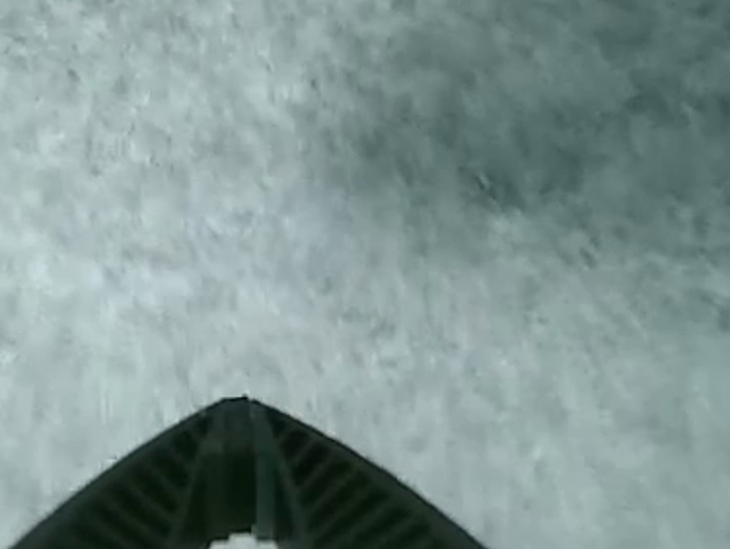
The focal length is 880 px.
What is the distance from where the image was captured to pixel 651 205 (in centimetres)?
17.0

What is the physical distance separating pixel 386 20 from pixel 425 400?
0.076 meters

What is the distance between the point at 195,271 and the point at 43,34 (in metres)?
0.052

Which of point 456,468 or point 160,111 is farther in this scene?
point 456,468

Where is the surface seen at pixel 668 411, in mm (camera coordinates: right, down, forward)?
(62, 28, 185)

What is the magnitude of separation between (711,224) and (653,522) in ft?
0.217

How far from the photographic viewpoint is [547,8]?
15.8cm

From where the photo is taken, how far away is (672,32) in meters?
0.160

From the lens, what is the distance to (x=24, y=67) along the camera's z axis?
0.158 metres

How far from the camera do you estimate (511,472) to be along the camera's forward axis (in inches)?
7.43

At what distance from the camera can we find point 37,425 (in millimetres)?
183

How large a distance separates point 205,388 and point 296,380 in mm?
19

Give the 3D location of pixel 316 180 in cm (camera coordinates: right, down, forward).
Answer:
(-0.9, -1.8, 16.7)

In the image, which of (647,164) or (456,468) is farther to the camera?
(456,468)

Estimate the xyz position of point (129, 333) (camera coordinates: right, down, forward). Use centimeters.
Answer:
(-4.8, 1.2, 17.6)

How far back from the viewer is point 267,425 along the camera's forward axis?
12.3 centimetres

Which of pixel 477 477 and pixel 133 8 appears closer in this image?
pixel 133 8

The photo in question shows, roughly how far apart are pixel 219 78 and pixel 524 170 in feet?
0.195

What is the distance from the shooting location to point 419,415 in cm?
18.4

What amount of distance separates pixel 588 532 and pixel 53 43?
0.148 m

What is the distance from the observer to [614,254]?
0.568 ft
